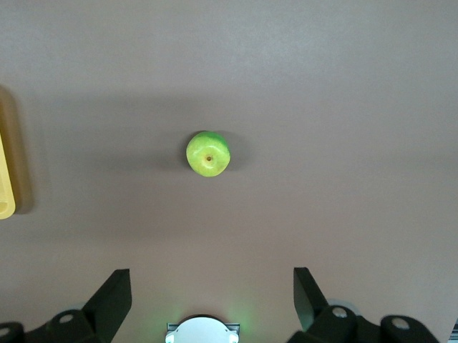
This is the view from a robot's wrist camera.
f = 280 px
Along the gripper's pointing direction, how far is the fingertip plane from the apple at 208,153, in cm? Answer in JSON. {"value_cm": 32.8}
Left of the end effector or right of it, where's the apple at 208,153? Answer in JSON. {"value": "left"}
